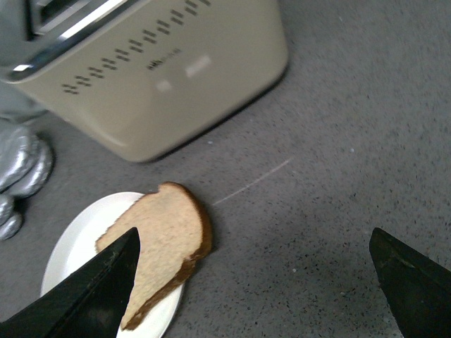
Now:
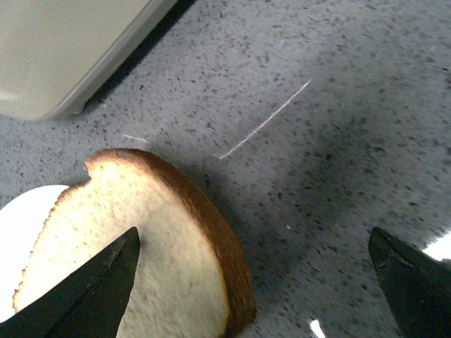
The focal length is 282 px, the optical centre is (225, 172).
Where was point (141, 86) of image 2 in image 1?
[183, 157]
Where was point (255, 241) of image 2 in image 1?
[218, 231]
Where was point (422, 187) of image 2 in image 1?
[280, 219]
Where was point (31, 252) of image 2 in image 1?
[117, 219]
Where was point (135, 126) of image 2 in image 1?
[176, 174]
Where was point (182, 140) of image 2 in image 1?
[197, 185]
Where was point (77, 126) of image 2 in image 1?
[145, 167]
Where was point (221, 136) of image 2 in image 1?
[214, 186]
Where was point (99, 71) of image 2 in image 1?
[167, 148]
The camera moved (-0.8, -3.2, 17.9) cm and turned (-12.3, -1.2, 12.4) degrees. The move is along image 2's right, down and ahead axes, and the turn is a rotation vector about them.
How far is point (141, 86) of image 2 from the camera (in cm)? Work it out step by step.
Match in image 1: (183, 157)
Lens distortion: small
Corrected for the turn = (183, 157) rotated by (12.3, 1.2, -12.4) degrees = (179, 104)
Shift in x = 179 - 141 = 38 px
Pixels from centre = 179 - 225 = -46 px
Depth = (focal length * move right - pixels from centre * move ahead) / shift = (282 * (-0.8) - (-46) * 17.9) / 38 = (-225.6 - (-823.4)) / 38 = 597.8 / 38 = 15.7 cm
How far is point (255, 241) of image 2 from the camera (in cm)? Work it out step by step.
Match in image 1: (218, 231)
Lens distortion: small
Corrected for the turn = (218, 231) rotated by (12.3, 1.2, -12.4) degrees = (230, 170)
Shift in y = 170 - 241 = -71 px
Pixels from centre = 170 - 172 = -2 px
Depth = (focal length * move down - pixels from centre * move ahead) / shift = (282 * (-3.2) - (-2) * 17.9) / (-71) = (-902.4 - (-35.8)) / (-71) = -866.6 / (-71) = 12.2 cm
